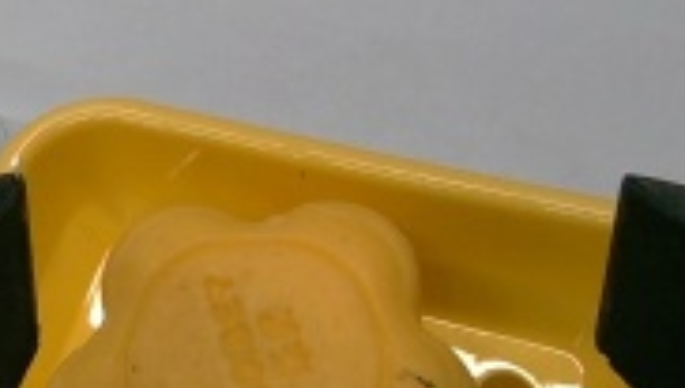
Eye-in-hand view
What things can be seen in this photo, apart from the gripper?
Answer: A yellow plastic tray and a yellow-orange object resting in it, against a plain grey surface.
What is the distance between the camera and the yellow plastic soap dish at (299, 167)? Answer in metres.
Answer: Approximately 0.146 m
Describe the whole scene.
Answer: A yellow-orange, flower-like piece that looks like a bar of soap, with faint stamped marks on top, sits in a glossy yellow tray with a raised rim. The tray rests against a plain pale grey background. Dark gripper fingers show at the left and right edges of the view.
How far into the scene is the point at (336, 163), counting from the camera? Answer in metres.
Answer: Approximately 0.145 m
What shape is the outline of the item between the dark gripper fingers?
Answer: It has a rounded, scalloped outline, like a flower.
does the point at (193, 103) exceed 0.43 m in distance from the camera
Answer: No
